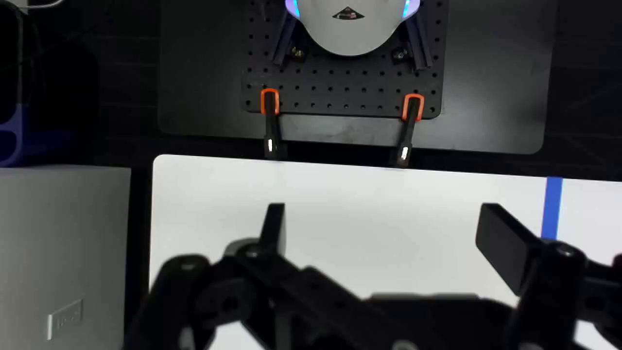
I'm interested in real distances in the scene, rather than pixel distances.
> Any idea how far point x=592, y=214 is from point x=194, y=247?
Measured in 3D, the distance from point x=592, y=214 to point x=194, y=247 is 0.616 m.
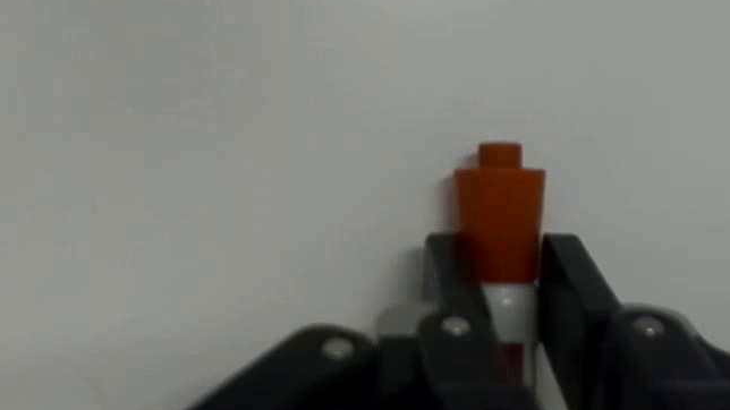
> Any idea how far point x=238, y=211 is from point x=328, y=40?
Measured in 3D, the distance from point x=238, y=211 to point x=328, y=40 is 0.042 m.
